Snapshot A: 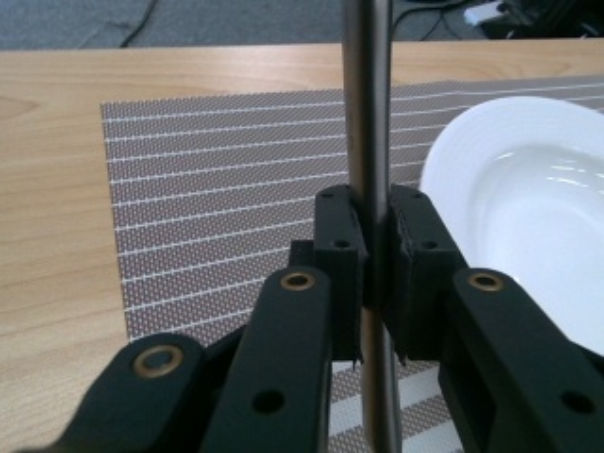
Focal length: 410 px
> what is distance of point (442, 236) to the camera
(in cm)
8.3 cm
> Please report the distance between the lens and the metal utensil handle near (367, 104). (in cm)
8.5 cm
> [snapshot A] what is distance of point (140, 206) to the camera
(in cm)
19.9 cm
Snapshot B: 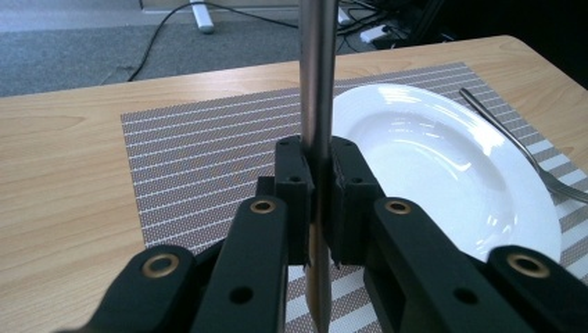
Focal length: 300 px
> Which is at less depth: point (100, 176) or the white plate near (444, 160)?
point (100, 176)
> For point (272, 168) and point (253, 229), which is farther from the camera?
point (272, 168)
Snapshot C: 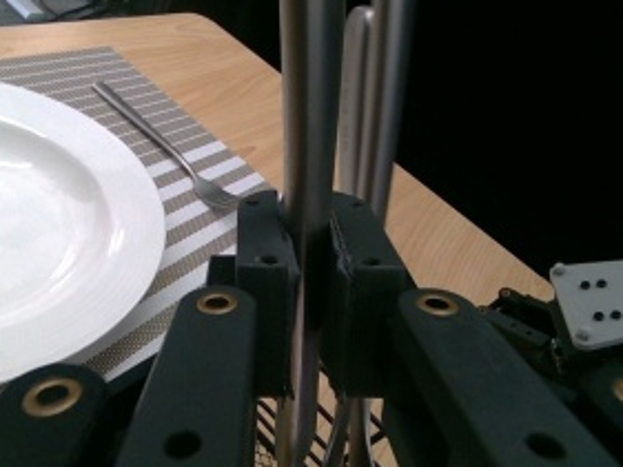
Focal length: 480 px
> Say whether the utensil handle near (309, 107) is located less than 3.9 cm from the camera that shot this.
no
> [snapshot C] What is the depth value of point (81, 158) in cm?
28.9 cm
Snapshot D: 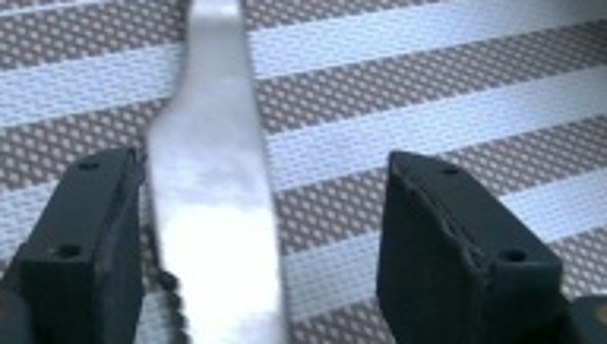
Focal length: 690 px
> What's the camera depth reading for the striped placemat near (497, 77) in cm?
15.1 cm
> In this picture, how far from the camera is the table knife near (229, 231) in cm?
11.2 cm
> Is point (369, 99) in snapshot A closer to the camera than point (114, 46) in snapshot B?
yes
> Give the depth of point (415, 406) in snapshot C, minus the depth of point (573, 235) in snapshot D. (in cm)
-6.4 cm
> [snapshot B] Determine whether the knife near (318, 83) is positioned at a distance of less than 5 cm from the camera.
no
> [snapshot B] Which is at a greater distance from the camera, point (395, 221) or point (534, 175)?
point (534, 175)
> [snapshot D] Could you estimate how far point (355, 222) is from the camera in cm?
12.5 cm
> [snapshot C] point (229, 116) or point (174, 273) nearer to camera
point (174, 273)
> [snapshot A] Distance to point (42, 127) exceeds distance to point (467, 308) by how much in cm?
14.5 cm
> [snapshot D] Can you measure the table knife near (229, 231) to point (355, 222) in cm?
2.5 cm
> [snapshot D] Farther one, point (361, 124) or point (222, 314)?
point (361, 124)
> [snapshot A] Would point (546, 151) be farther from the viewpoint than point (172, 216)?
yes
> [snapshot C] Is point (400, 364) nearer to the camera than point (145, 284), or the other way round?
point (400, 364)
